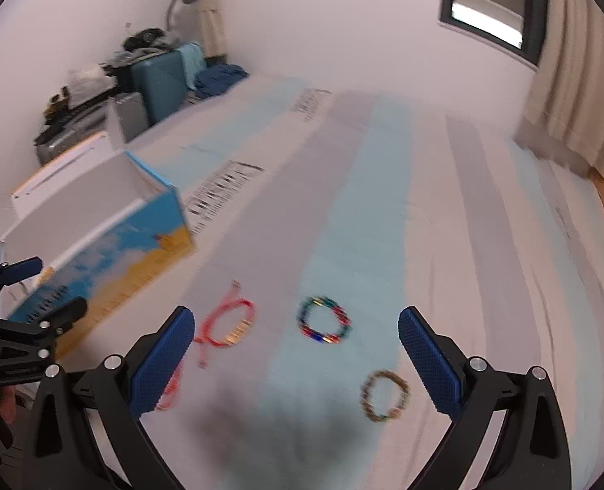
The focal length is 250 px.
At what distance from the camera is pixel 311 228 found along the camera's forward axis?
16.57 inches

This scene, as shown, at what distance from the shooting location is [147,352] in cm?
7.0

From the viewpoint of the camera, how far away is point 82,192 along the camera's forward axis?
335mm

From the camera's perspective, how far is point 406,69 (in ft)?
2.596

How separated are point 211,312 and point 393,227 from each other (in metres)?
0.334

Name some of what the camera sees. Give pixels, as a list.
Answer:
- brown bead bracelet (385, 395)
- multicoloured bead bracelet (325, 319)

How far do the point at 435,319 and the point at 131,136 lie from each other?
1061mm

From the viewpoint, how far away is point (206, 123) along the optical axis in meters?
0.722

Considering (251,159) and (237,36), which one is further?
(237,36)

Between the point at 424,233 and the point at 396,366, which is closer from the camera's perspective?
the point at 396,366

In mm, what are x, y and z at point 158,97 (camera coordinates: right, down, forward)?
(-570, -581, 760)

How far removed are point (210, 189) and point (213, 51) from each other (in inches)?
34.43

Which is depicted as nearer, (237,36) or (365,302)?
(365,302)

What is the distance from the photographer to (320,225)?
0.428 m

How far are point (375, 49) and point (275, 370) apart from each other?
1.119 meters

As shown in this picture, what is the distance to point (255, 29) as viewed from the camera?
2.703 ft

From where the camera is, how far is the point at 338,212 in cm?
45.3

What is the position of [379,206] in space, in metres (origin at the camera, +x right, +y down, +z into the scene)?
(0.151, -0.074, 0.475)
